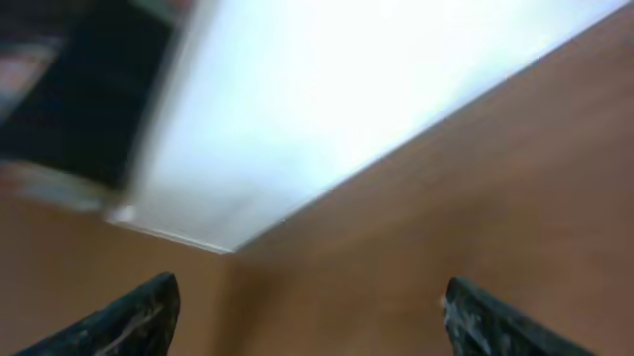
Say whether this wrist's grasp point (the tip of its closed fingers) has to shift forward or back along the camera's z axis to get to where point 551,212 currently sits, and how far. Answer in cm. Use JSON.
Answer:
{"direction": "forward", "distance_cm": 23.9}

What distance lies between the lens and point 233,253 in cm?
114.3

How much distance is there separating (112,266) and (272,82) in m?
0.82

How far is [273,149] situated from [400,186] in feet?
0.83

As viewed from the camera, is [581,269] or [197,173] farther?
[197,173]

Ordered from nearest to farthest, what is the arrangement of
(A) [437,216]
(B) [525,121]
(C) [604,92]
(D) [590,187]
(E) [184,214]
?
(D) [590,187] < (C) [604,92] < (B) [525,121] < (A) [437,216] < (E) [184,214]

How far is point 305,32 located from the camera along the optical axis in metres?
0.41

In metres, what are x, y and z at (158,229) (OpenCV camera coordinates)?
(-0.521, 0.178, 1.067)

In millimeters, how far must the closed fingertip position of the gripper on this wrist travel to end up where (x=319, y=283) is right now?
572

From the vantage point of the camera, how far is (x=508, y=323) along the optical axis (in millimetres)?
65

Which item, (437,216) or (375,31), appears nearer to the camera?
(375,31)

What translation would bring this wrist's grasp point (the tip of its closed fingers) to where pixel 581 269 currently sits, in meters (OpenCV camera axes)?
(0.248, 0.052, 0.201)

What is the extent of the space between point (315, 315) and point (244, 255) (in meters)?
0.50

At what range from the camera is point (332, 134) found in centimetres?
57.9

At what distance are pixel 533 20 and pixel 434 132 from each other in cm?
19.6

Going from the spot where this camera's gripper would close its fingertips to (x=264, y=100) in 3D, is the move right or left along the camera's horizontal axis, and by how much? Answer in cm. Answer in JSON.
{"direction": "left", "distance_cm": 8.0}

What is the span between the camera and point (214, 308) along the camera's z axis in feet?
3.51

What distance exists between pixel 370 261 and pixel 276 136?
0.912ft

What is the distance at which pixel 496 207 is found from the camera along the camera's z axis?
1.268 feet

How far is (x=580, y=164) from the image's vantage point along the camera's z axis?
32.8cm

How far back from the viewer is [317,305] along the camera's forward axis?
617 mm

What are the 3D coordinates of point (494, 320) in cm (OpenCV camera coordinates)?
(3.9, 3.1, 6.9)

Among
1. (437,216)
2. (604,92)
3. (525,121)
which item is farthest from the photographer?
(437,216)

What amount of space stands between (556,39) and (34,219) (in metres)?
1.22

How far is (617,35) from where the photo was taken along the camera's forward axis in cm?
34.4

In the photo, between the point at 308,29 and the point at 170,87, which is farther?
the point at 170,87

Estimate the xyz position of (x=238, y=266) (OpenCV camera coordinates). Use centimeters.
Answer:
(-25.1, 29.7, 105.8)
